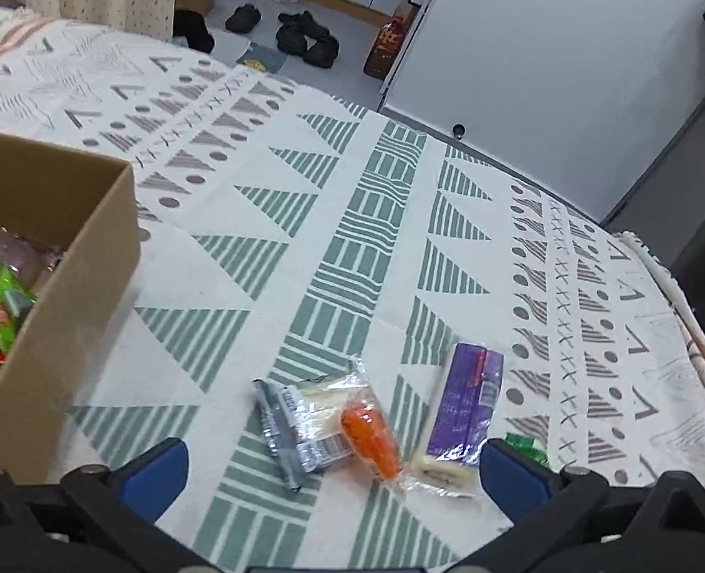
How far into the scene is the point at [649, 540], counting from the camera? 0.06 m
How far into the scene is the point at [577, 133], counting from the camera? 1.38 m
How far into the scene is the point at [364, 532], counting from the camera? 0.24 m
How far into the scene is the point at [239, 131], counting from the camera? 0.46 m
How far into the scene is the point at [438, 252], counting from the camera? 0.43 m
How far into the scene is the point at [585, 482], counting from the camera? 0.08 m
